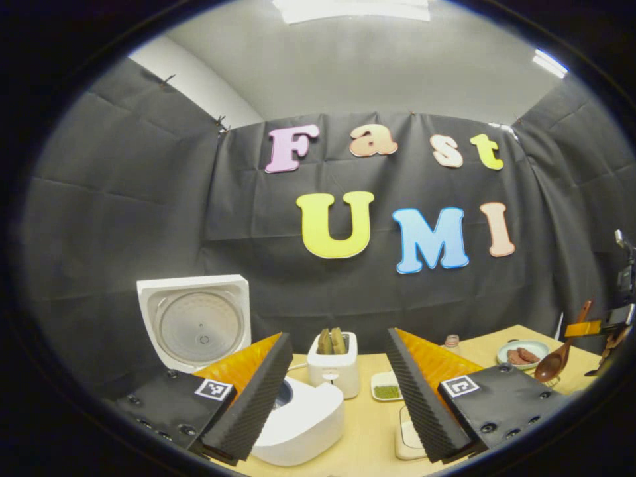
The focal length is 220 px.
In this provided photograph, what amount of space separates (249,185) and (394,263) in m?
0.861

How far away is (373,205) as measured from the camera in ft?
3.046

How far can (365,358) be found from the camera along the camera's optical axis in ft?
2.296

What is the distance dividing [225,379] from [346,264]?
0.851 metres

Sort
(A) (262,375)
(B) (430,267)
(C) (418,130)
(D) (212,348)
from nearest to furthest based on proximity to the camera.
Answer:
(A) (262,375)
(D) (212,348)
(B) (430,267)
(C) (418,130)

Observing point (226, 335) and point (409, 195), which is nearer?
point (226, 335)

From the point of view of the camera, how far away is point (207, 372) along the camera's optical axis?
0.080 meters

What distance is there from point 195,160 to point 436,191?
4.261 feet

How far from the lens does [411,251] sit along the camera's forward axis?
84.7 cm

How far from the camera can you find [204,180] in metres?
1.073

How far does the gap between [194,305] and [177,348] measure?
0.127 meters

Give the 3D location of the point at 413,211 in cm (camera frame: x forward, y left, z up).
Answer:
(87.6, -42.6, 14.3)

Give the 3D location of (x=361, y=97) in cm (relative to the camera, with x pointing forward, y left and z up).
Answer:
(206.1, -48.7, 201.4)

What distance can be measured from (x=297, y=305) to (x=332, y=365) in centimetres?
49.0

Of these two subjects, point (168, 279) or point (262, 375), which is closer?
point (262, 375)

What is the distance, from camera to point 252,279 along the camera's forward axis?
37.93 inches

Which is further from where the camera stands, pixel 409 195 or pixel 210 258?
pixel 210 258

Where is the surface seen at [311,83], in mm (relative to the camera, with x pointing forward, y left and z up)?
(1925, 149, 2140)

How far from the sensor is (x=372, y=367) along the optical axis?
0.609 meters

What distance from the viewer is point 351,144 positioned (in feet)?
3.350

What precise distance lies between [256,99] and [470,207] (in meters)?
2.954

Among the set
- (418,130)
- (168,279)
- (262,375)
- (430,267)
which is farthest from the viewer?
(418,130)

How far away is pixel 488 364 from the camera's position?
37.6cm
